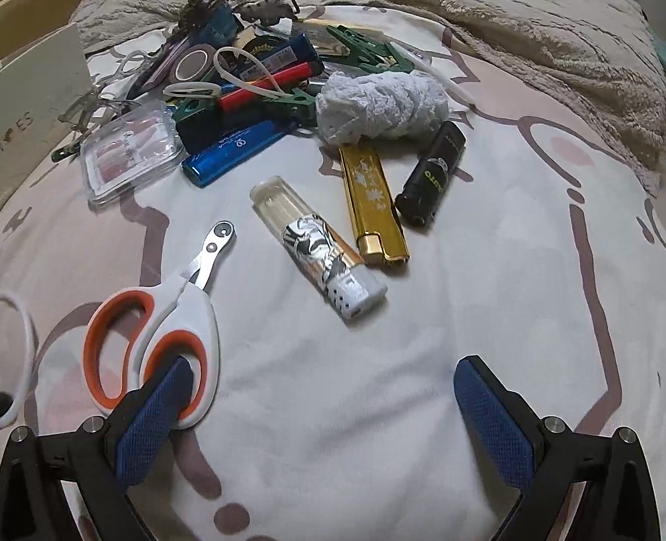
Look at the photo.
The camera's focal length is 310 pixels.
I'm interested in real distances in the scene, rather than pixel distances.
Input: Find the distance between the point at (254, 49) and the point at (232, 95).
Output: 2.5in
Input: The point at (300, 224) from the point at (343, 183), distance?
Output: 1.6in
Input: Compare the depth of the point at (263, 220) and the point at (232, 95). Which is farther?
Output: the point at (232, 95)
